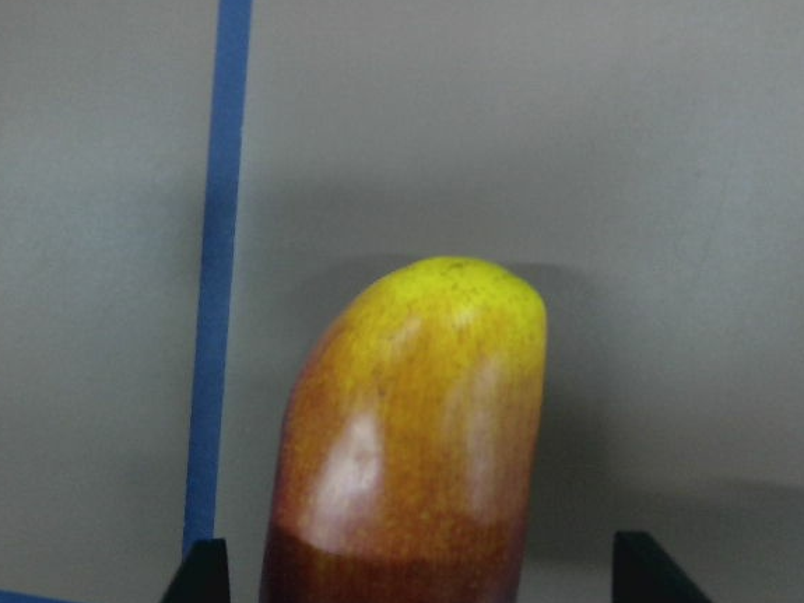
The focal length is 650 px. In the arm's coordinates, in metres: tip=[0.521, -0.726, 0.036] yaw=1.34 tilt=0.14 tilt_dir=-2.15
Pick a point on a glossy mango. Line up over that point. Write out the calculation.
Glossy mango: at (397, 522)
Where the gripper would land: (416, 551)
Error right in the picture ≈ -0.002 m
Error up in the picture ≈ 0.017 m
Picture right, in the arm's axes = (cos(yaw), sin(yaw)) = (cos(1.34), sin(1.34)) = (0.229, 0.973)
Picture up, in the arm's axes = (-sin(yaw), cos(yaw)) = (-0.973, 0.229)
Move = error right × picture right + error up × picture up = -0.002 × (0.229, 0.973) + 0.017 × (-0.973, 0.229) = (-0.017, 0.002) m
New position = tip + move = (0.521, -0.726) + (-0.017, 0.002) = (0.504, -0.724) m
Distance to move = √((-0.017)² + 0.002²) = 0.017 m
Lined up before moving (within 0.02 m)? 0.017 < 0.02, so yes
